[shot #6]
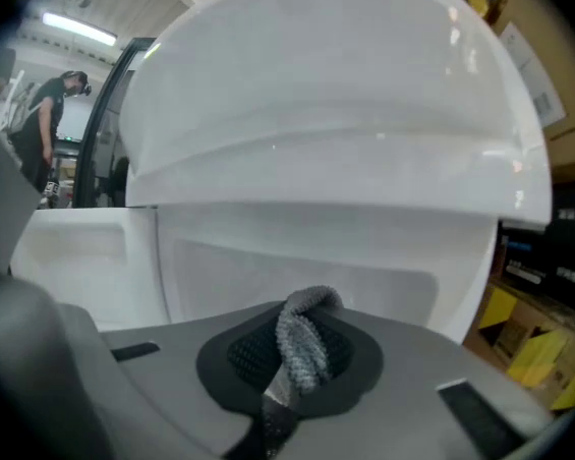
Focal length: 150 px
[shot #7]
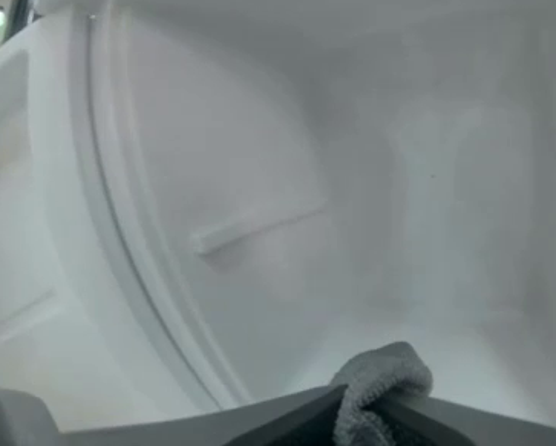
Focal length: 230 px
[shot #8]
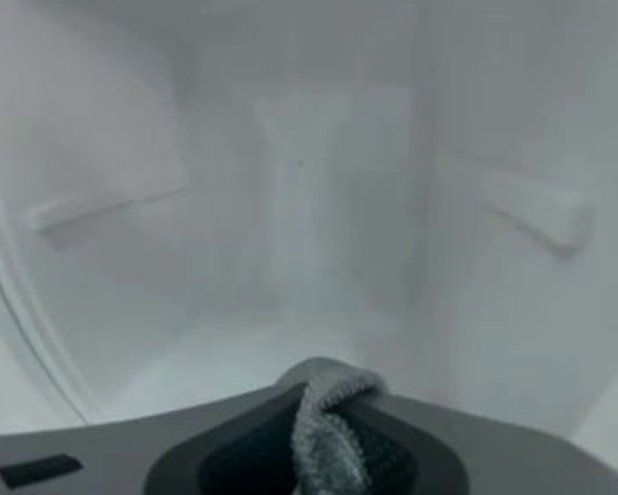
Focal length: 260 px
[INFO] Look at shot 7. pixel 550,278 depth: 0.092 metres
